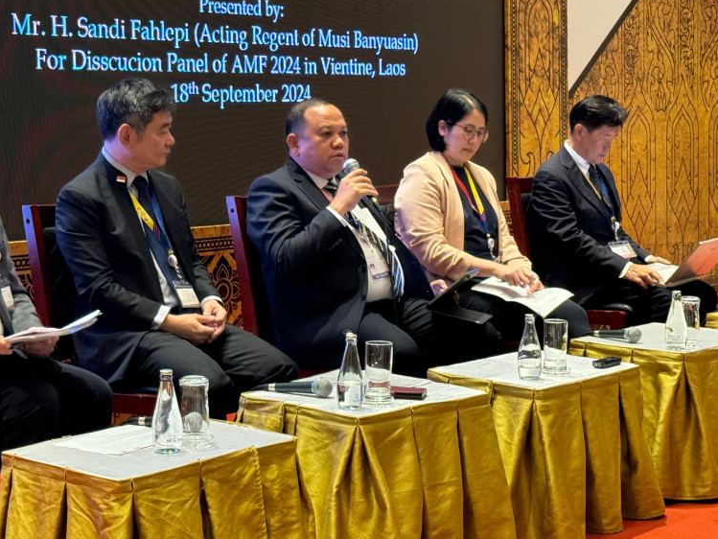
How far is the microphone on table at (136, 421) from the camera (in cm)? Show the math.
Endpoints: (122, 422), (151, 424)
Real span: about 7.4 cm
Span in pixels = sqrt((151 - 122)^2 + (424 - 422)^2) = 29 px
Focal length: about 1050 px
Distance from the camera = focal length * real span / span in pixels = 1050 * 7.4 / 29 = 267.9 cm
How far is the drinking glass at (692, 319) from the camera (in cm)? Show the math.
Endpoints: (690, 295), (691, 348)
Real span: about 18.8 cm
Span in pixels = sqrt((691 - 690)^2 + (348 - 295)^2) = 53 px
Distance from the camera = focal length * real span / span in pixels = 1050 * 18.8 / 53 = 372.5 cm
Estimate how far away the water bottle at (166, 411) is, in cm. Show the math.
Endpoints: (166, 369), (166, 454)
Real span: about 18.9 cm
Span in pixels = 454 - 369 = 85 px
Distance from the camera = focal length * real span / span in pixels = 1050 * 18.9 / 85 = 233.5 cm
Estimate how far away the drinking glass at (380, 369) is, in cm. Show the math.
Endpoints: (378, 340), (378, 405)
Real span: about 17.0 cm
Span in pixels = 405 - 340 = 65 px
Distance from the camera = focal length * real span / span in pixels = 1050 * 17.0 / 65 = 274.6 cm
